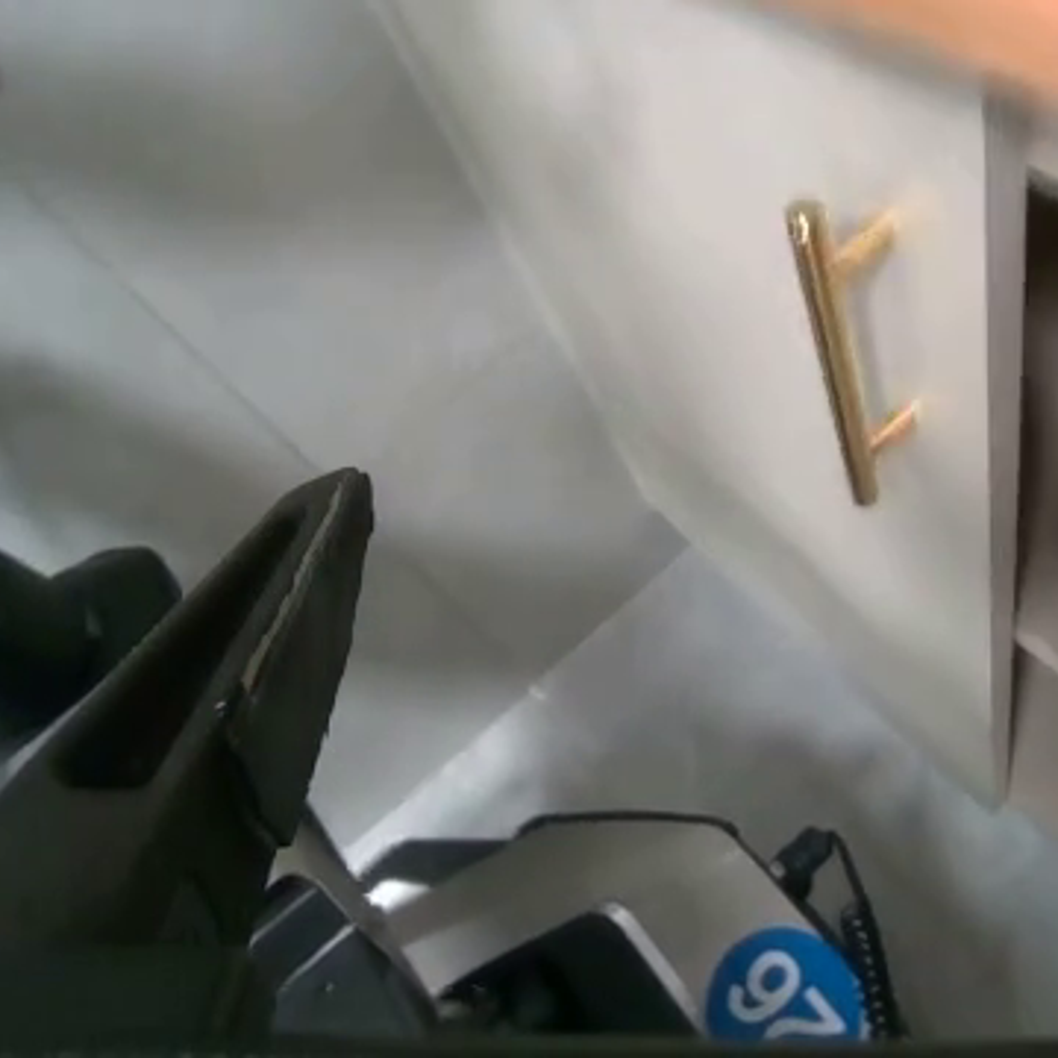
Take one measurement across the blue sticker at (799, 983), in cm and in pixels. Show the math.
Physical size ≈ 9.4 cm
Edge pixels: (708, 985), (855, 982)
Size in pixels = sqrt((855 - 708)^2 + (985 - 982)^2) = 147 px
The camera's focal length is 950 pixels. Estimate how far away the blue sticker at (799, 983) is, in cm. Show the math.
Depth = focal length * physical size / size in pixels = 950 * 9.4 / 147 = 60.7 cm
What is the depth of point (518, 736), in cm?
105.6
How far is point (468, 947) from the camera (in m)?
0.672
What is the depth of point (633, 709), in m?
1.010
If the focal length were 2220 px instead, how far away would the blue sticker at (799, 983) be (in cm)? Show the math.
Depth = focal length * physical size / size in pixels = 2220 * 9.4 / 147 = 142.0 cm
